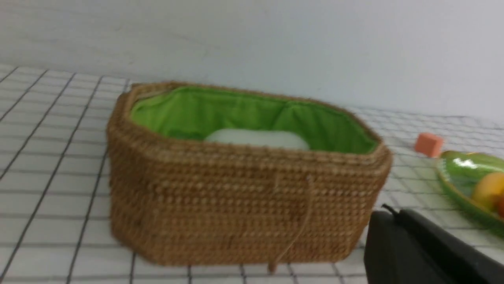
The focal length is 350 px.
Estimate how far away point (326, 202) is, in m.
0.303
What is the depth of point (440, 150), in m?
0.676
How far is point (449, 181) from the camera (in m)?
0.583
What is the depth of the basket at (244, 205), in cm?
30.6
